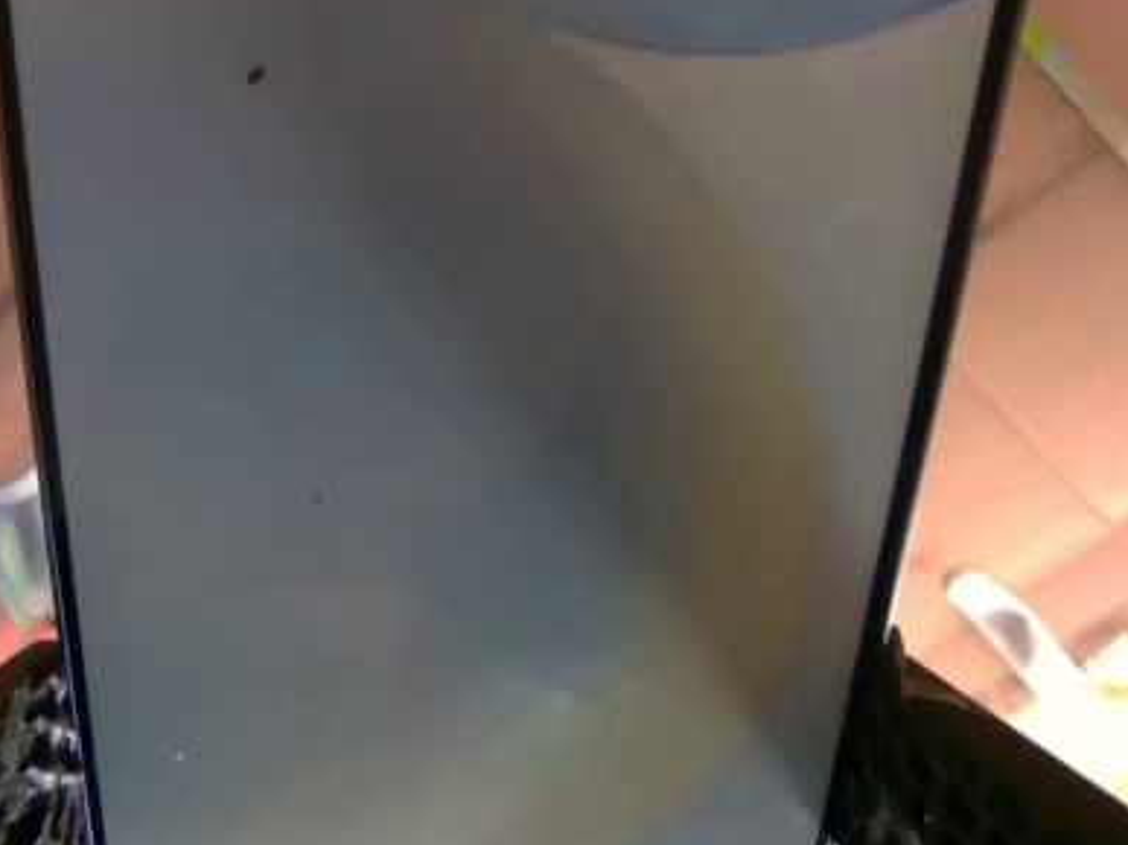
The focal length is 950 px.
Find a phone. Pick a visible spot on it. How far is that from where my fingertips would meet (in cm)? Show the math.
Where the fingertips would meet: at (474, 689), depth ≈ 9.5 cm
Phone: at (496, 109), depth ≈ 7.2 cm
Ahead = object depth - fingertip depth = 7.2 - 9.5 = -2.3 cm
Right of the fingertips ≈ 0.2 cm
Down from the fingertips ≈ -5.2 cm
Distance = √(ahead² + right² + down²) = √((-2.3)² + 0.2² + (-5.2)²) = 5.7 cm
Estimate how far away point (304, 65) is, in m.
0.071
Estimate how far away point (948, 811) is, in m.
0.073
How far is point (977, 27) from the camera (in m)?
0.069
